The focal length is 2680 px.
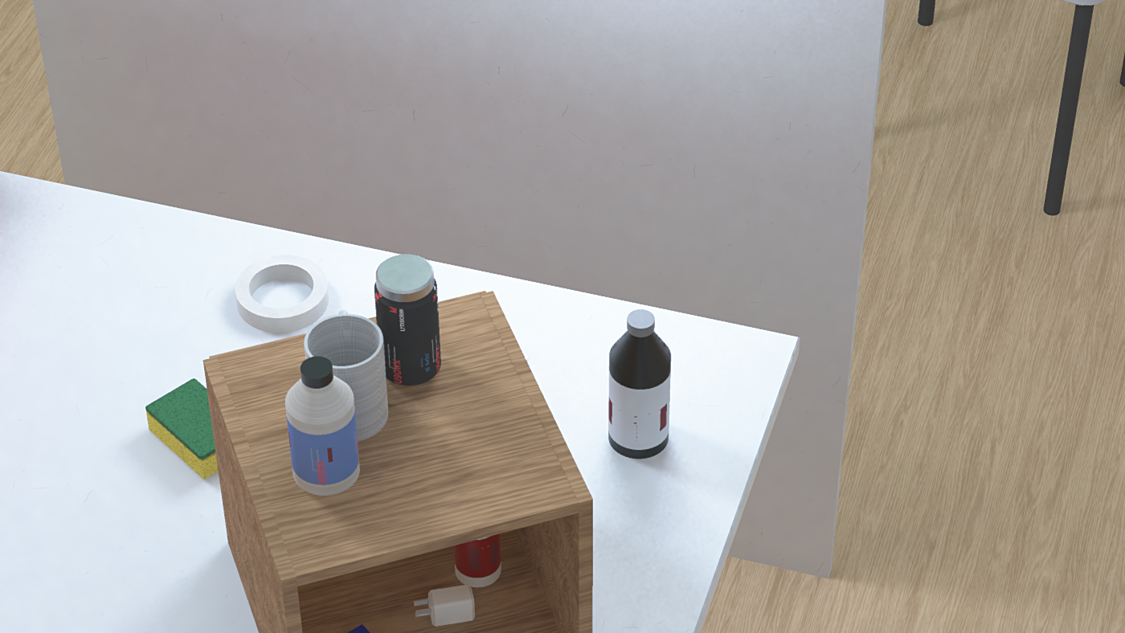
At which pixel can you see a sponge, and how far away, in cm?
(186, 426), 295.1 cm

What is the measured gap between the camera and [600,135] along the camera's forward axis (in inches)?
134.65

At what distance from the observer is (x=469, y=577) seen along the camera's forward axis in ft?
9.195

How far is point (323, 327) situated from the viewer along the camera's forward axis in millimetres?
2586

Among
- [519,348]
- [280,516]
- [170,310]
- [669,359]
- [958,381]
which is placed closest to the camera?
[280,516]

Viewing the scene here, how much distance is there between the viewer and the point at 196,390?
2.991 meters

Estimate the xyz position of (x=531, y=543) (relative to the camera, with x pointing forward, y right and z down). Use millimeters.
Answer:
(2798, -32, 237)

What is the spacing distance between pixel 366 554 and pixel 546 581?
32.1 cm

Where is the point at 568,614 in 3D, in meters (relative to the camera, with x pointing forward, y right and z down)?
(2.706, 0.006, 0.302)

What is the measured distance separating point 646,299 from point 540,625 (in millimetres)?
898

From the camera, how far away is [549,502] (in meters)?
2.546

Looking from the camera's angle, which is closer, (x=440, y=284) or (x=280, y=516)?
(x=280, y=516)

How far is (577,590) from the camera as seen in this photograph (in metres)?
2.641

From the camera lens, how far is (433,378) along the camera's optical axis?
2667mm

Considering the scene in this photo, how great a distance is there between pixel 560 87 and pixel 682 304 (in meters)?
0.371

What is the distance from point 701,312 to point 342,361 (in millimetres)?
1032

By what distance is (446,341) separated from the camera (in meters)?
2.706

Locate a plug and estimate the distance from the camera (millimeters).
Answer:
(448,606), 2752 millimeters

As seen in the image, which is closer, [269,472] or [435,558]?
[269,472]
